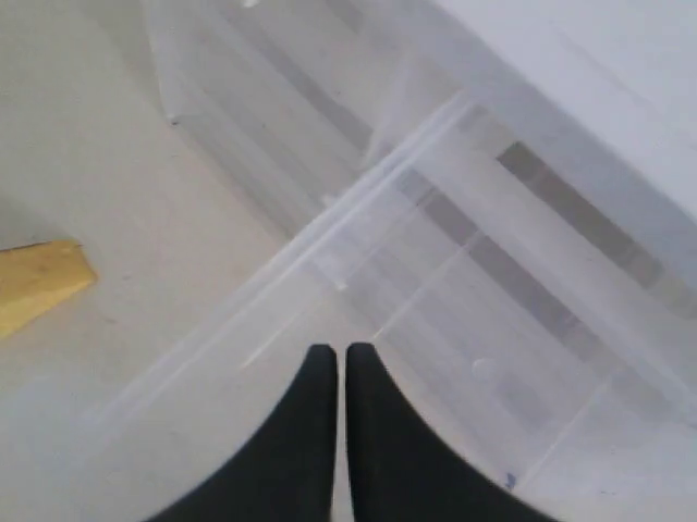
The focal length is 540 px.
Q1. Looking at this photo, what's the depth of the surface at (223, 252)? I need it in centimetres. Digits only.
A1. 35.9

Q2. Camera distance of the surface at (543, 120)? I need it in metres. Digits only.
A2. 0.136

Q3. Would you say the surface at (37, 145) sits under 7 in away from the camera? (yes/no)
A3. No

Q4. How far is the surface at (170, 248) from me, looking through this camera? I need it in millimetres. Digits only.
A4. 354

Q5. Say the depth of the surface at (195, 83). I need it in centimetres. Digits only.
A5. 31.6

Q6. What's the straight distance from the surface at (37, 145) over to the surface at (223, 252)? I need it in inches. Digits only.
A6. 5.9

